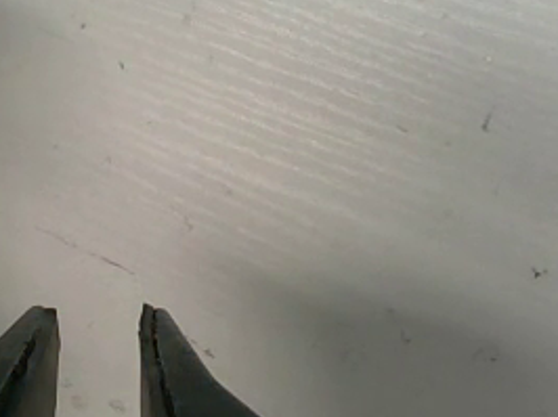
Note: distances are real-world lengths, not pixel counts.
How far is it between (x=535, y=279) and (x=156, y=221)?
108mm

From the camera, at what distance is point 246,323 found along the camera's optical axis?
25.4 centimetres

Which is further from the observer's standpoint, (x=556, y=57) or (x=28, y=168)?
(x=28, y=168)

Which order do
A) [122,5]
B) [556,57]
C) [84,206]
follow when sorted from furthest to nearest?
1. [84,206]
2. [122,5]
3. [556,57]

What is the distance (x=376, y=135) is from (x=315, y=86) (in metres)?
0.02

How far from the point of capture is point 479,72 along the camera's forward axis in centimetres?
21.7

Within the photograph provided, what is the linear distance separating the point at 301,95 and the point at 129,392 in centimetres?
11.7

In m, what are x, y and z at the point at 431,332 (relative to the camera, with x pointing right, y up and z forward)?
(0.041, -0.035, 0.239)

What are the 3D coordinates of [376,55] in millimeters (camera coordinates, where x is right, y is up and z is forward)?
(24, 40, 222)

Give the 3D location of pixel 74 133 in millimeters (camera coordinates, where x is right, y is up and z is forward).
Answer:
(-64, 24, 252)

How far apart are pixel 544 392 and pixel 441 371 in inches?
1.05

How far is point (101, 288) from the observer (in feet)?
0.87

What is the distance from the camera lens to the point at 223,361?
25.9 cm

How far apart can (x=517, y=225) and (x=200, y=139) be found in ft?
0.29

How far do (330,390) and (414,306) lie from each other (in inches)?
1.49

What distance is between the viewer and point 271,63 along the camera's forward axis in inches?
9.05

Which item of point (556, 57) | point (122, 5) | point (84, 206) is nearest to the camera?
point (556, 57)

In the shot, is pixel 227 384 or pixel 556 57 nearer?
pixel 556 57

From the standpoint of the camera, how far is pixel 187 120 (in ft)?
0.79

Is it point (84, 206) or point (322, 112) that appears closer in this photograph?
point (322, 112)

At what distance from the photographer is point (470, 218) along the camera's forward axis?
0.23m

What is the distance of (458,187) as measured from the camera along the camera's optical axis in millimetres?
226

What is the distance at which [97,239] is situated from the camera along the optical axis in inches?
10.23
